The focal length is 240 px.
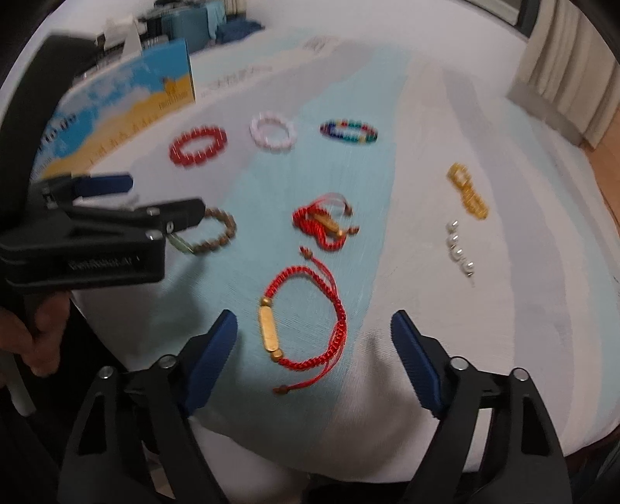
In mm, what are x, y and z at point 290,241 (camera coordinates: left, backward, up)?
(20, -185, 9)

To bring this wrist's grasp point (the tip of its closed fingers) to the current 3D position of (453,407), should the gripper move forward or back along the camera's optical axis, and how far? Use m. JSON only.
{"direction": "back", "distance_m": 0.077}

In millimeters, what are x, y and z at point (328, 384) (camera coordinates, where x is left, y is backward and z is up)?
(-8, -132, -81)

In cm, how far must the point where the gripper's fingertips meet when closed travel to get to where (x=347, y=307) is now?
3.7

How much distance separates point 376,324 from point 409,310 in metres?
0.03

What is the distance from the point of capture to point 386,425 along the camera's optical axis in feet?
0.39

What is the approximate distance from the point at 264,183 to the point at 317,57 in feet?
2.30

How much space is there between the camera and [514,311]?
0.17m

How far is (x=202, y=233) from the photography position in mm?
179

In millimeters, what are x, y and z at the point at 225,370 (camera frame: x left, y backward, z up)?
(58, -130, -74)

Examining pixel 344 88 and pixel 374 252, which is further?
pixel 344 88

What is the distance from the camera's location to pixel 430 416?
12.0cm

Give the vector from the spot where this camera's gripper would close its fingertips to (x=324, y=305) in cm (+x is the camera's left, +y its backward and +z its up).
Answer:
(-0.4, -3.0, 0.1)

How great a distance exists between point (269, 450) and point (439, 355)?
0.371 ft

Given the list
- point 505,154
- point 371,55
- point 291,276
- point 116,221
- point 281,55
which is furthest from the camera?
point 371,55

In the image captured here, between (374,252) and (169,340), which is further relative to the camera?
(374,252)

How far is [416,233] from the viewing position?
0.20 m

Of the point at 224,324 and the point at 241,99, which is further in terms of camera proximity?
the point at 241,99

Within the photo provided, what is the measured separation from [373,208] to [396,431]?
181 millimetres

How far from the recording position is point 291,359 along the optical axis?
0.14 m

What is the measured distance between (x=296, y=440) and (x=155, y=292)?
143 mm

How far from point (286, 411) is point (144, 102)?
411mm

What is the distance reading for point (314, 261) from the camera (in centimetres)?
17.6

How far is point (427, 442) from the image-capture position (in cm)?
11.0

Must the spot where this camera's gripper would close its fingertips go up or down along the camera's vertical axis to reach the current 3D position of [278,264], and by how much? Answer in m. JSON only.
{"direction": "up", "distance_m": 0.028}

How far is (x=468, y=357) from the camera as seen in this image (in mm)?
143

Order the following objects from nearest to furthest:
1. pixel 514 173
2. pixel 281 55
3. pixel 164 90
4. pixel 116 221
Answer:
pixel 116 221 → pixel 164 90 → pixel 514 173 → pixel 281 55
